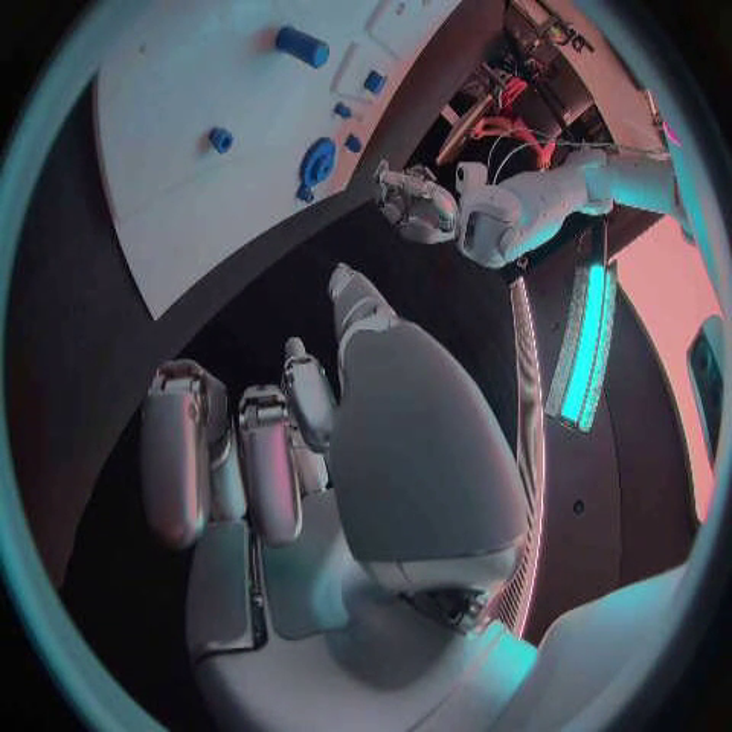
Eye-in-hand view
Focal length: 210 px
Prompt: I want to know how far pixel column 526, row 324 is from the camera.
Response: It's roughly 69.0 in from the lens.

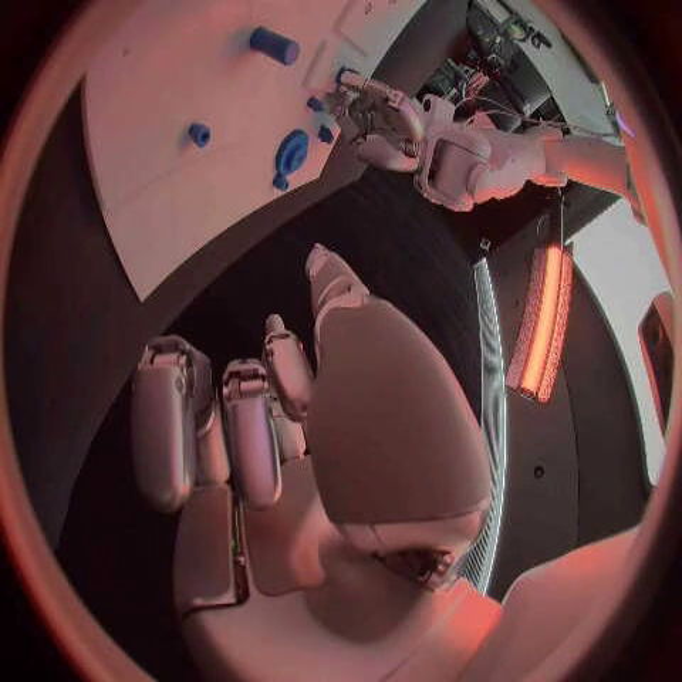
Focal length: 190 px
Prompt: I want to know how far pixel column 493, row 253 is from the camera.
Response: It's roughly 80.6 in from the lens.

